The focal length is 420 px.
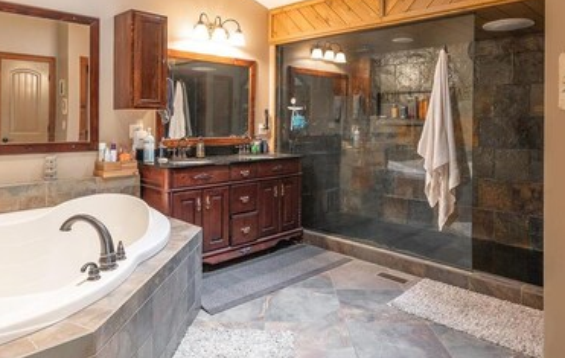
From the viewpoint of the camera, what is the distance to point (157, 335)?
2.03 m

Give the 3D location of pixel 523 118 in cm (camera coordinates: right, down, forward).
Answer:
(201, -52, 350)

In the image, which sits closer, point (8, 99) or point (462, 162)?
point (8, 99)

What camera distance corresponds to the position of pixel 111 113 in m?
3.41

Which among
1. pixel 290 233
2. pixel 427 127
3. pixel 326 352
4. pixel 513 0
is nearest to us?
pixel 326 352

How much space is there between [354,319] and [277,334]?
20.6 inches

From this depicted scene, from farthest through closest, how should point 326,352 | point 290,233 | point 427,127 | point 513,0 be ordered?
point 290,233 → point 427,127 → point 513,0 → point 326,352

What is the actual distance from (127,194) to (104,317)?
1904 millimetres

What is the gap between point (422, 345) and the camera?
246 centimetres

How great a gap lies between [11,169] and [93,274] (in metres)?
1.68

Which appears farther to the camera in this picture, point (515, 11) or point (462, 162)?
point (462, 162)

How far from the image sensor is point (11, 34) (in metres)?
2.83

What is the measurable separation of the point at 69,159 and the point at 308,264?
83.8 inches

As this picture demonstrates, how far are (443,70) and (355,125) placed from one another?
107 cm

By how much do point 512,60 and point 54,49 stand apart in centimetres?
365

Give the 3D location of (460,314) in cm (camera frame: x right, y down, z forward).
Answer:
(115, 86, 281)

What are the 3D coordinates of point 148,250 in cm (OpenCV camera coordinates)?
(-67, 35, 214)

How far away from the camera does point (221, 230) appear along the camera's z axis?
3552mm

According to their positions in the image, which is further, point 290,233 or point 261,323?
point 290,233

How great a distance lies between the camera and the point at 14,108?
288 cm

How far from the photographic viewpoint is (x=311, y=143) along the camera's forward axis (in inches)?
175

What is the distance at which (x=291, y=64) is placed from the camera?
14.6ft

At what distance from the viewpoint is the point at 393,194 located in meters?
4.09
